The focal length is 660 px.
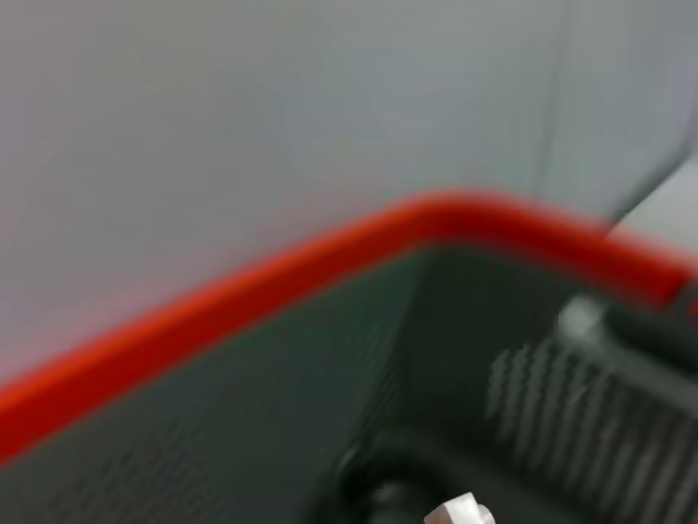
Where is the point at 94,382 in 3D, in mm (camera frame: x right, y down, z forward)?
(-86, 41, 233)

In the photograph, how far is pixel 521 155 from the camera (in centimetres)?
45.8

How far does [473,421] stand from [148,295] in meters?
0.209

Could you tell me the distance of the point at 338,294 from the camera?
0.302 meters

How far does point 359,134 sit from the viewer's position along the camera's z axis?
12.61 inches

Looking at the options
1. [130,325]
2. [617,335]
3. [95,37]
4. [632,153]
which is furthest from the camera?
[632,153]

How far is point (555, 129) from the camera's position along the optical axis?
482 millimetres

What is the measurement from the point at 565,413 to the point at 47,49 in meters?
0.279

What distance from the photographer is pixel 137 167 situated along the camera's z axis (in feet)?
0.783

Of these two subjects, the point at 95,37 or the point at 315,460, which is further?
the point at 315,460

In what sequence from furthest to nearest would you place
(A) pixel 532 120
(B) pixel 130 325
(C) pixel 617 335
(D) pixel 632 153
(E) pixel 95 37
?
(D) pixel 632 153, (A) pixel 532 120, (C) pixel 617 335, (B) pixel 130 325, (E) pixel 95 37

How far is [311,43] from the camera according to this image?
0.276 m

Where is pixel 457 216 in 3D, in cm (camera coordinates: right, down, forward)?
(5.5, -2.3, 31.5)

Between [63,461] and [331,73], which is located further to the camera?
[331,73]

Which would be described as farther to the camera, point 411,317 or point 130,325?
point 411,317

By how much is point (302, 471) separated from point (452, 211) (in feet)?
0.502

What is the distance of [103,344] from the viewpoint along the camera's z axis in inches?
9.29

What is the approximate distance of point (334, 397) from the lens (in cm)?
33.5

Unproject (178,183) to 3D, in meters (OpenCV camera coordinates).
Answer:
(-0.062, -0.031, 0.254)

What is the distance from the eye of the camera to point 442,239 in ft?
1.057

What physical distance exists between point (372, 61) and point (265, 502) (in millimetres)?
220

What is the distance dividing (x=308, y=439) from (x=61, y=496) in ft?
0.409

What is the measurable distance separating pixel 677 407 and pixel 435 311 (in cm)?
11.7
